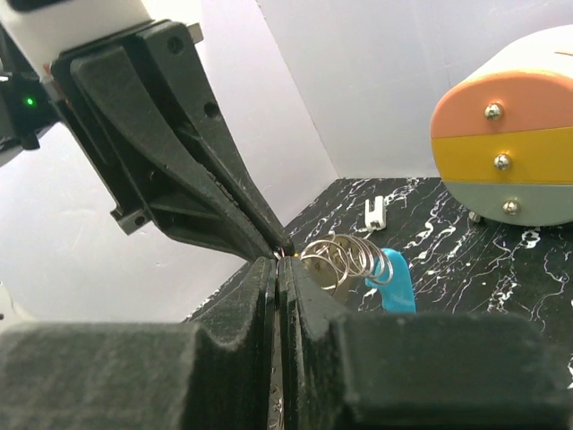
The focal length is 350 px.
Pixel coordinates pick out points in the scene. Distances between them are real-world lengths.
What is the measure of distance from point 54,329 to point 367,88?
868 millimetres

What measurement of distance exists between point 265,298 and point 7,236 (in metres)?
0.74

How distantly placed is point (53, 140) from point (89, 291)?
1.022ft

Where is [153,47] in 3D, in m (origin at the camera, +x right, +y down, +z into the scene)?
(-0.058, -0.075, 0.152)

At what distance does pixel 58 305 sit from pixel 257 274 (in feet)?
2.47

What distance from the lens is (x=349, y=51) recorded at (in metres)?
0.79

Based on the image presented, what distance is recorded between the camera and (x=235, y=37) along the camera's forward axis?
0.86 metres

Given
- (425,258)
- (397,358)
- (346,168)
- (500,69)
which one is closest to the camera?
(397,358)

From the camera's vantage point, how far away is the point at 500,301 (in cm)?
46.1

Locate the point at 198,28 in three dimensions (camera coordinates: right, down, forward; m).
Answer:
(-0.046, -0.098, 0.180)

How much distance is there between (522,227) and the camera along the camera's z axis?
550 mm

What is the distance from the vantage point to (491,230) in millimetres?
578

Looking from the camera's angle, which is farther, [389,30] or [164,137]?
[389,30]

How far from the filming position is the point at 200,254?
2.827 feet

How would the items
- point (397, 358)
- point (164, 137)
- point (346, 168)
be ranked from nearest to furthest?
point (397, 358)
point (164, 137)
point (346, 168)

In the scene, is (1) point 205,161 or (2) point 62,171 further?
(2) point 62,171

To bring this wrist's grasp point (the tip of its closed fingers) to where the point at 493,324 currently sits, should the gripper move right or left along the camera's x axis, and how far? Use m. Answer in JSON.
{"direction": "right", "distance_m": 0.028}

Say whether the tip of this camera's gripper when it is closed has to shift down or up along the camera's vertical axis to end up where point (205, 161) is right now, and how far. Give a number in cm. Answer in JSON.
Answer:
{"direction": "up", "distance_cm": 4.3}

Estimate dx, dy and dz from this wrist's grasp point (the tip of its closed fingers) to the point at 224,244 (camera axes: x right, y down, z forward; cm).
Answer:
(-2.5, -0.3, 3.6)

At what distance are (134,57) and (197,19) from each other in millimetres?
764

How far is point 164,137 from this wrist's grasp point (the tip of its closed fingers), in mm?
71

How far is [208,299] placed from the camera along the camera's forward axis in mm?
841

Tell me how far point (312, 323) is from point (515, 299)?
48.3cm

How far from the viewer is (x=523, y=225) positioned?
1.721 feet

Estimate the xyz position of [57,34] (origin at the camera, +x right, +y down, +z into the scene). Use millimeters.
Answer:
(-96, -77, 146)

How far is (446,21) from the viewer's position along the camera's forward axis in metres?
0.62

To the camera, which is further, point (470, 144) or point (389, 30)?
point (389, 30)
